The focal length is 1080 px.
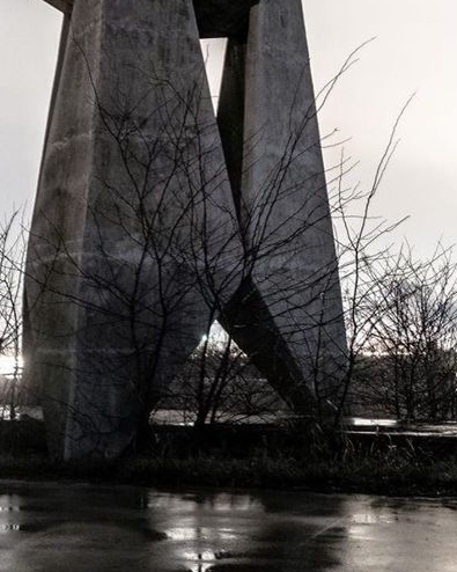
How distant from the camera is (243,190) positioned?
13669 millimetres

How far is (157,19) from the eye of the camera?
1220cm

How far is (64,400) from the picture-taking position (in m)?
11.1

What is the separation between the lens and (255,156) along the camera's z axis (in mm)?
13710

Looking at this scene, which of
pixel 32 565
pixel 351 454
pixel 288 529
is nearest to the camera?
pixel 32 565

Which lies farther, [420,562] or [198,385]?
[198,385]

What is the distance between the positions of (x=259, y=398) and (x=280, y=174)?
9.95 ft

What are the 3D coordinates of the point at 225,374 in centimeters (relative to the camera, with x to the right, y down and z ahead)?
(-4, 91, 1131)

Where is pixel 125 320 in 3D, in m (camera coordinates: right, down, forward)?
(-1.08, 0.36, 11.36)

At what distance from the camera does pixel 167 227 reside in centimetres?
1171

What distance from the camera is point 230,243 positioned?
486 inches

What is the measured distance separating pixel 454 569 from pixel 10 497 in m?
4.01

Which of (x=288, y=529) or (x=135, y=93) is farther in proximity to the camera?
(x=135, y=93)

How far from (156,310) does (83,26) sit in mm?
3491

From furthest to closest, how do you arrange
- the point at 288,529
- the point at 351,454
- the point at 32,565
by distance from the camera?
the point at 351,454, the point at 288,529, the point at 32,565

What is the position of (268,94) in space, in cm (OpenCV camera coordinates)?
(52, -246, 1387)

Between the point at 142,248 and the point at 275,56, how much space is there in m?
3.92

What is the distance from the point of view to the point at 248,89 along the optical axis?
1390 centimetres

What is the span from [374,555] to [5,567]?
2081 millimetres

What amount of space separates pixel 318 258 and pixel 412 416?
2796 millimetres

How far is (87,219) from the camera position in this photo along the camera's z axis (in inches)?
447

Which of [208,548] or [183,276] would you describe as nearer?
[208,548]

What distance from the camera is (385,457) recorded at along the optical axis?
33.4ft
